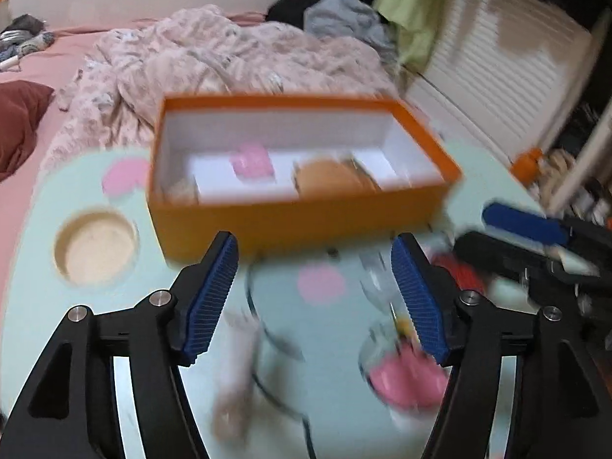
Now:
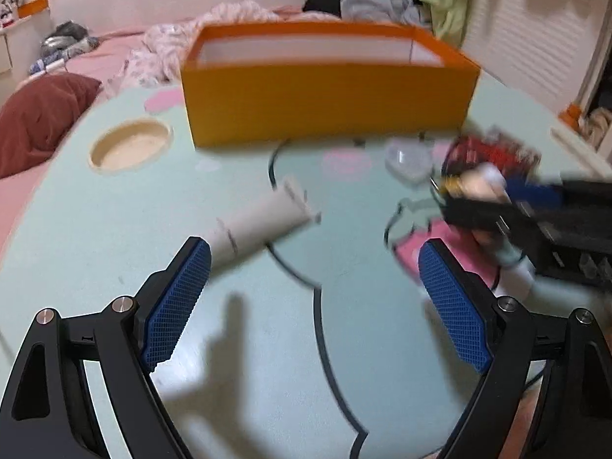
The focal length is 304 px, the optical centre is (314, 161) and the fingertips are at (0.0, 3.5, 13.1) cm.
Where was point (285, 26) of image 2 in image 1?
[254, 99]
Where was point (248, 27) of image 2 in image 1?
[213, 100]
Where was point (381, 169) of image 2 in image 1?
[353, 286]
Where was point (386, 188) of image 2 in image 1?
[359, 311]
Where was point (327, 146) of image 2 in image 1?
[301, 259]
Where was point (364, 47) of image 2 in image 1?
[340, 124]
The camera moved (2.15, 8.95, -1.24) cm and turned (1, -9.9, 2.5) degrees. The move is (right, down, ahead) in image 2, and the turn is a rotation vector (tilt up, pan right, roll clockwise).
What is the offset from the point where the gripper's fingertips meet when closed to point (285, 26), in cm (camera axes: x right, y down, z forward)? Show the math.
Match in image 1: (254, 99)
Lens distortion: too large to triangulate
Depth ≈ 29.3 cm
Right of the camera ≈ -3.0 cm
Down from the camera ≈ -14.0 cm
From the fingertips = (right, down, depth) - fingertips = (-3.0, -14.0, 29.3) - (0.0, 3.5, 13.1) = (-3.0, -17.5, 16.2) cm
Between the fingers? no
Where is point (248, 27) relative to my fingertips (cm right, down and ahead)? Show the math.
Match in image 1: (213, 100)
Lens distortion: too large to triangulate
Depth ≈ 28.5 cm
Right of the camera ≈ -6.8 cm
Down from the camera ≈ -13.8 cm
From the fingertips = (right, down, depth) - fingertips = (-6.8, -13.8, 28.5) - (0.0, 3.5, 13.1) = (-6.8, -17.3, 15.4) cm
Between the fingers? no
